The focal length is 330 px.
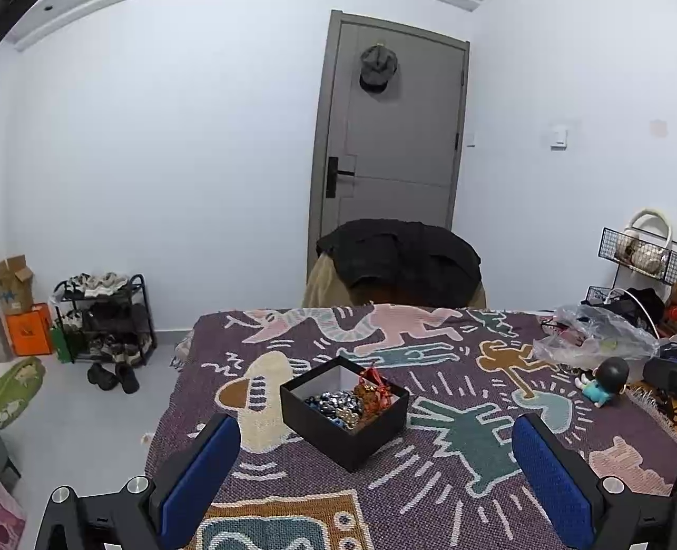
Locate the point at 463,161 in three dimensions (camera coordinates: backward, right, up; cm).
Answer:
(-183.9, 75.3, 73.3)

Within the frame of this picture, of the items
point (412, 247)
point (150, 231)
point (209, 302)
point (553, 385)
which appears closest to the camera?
point (553, 385)

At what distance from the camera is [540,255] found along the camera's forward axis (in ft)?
3.938

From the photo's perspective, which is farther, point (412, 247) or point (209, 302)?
point (209, 302)

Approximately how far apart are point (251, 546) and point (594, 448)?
453mm

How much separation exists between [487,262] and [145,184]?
1974 mm

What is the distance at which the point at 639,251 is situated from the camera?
0.627 m

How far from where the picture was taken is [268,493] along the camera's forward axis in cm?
26.9

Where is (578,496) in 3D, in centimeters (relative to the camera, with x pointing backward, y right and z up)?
(-5.0, 6.0, -5.4)

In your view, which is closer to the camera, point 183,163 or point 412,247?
point 412,247

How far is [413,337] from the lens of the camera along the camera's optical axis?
61.7 centimetres

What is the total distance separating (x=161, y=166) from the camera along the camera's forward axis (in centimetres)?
159.3

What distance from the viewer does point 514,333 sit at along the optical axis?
0.652 meters

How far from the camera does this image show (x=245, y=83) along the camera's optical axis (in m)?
1.551

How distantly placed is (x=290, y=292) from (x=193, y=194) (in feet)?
2.764

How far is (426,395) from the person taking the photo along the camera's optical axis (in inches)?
17.39

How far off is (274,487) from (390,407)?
15.5 cm

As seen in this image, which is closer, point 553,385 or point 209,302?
point 553,385

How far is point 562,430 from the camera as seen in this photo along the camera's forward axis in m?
0.346

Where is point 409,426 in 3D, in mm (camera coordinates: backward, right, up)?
(-379, 89, -195)

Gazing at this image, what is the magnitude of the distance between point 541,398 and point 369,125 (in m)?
1.698

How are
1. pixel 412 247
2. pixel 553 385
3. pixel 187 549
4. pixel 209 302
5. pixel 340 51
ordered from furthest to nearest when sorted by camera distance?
pixel 209 302 > pixel 340 51 > pixel 412 247 > pixel 553 385 > pixel 187 549

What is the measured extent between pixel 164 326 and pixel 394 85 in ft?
6.704
